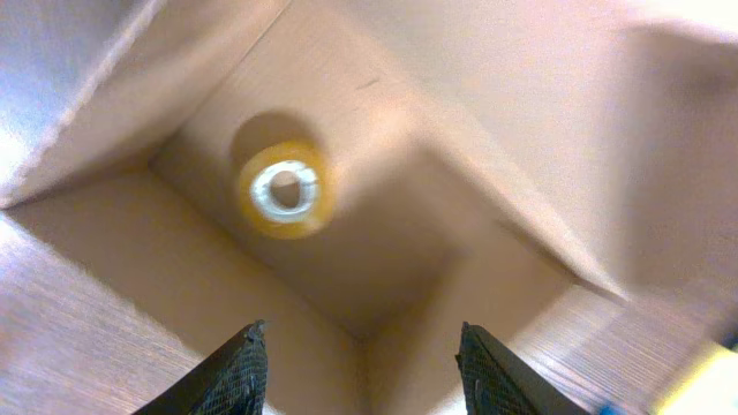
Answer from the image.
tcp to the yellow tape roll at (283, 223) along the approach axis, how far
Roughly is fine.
About 5 inches along the axis.
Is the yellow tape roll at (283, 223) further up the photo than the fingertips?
Yes.
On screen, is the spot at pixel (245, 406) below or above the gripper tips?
The spot at pixel (245, 406) appears below the gripper tips in the picture.
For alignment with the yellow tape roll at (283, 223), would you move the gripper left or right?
Confirmed: left.
